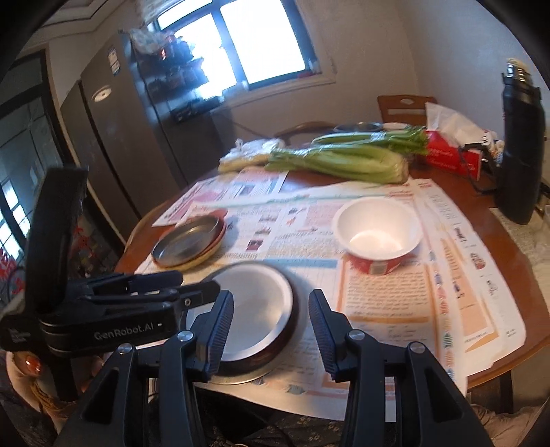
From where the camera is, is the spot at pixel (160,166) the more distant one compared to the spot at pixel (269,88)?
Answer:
no
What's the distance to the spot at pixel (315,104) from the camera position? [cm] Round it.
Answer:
Approximately 119 cm.
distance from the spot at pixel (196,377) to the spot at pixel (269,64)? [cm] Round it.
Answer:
Estimated: 170 cm.
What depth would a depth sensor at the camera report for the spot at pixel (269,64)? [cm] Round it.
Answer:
Somewhere near 113 cm.
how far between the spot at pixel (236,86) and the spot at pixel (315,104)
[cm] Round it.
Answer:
Straight line: 57 cm.
